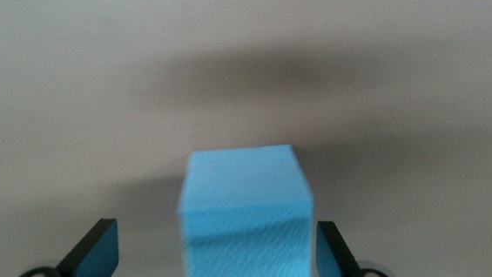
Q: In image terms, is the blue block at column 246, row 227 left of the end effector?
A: No
